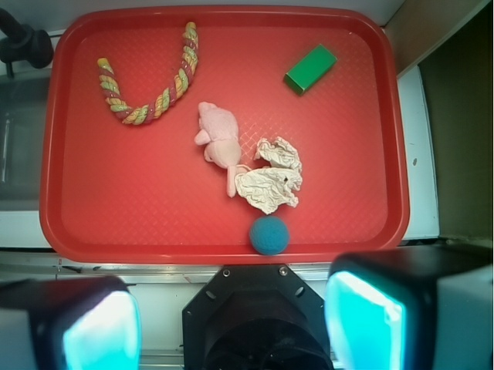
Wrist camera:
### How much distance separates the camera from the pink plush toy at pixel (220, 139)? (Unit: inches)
roughly 10.7 in

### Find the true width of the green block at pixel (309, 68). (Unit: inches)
roughly 1.2 in

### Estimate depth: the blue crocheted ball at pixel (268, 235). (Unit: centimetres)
roughly 26.0 cm

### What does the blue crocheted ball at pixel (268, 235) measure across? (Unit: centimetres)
roughly 4.0 cm

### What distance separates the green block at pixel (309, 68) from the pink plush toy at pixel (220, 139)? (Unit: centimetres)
roughly 14.1 cm

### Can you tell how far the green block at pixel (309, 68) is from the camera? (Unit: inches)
roughly 11.7 in

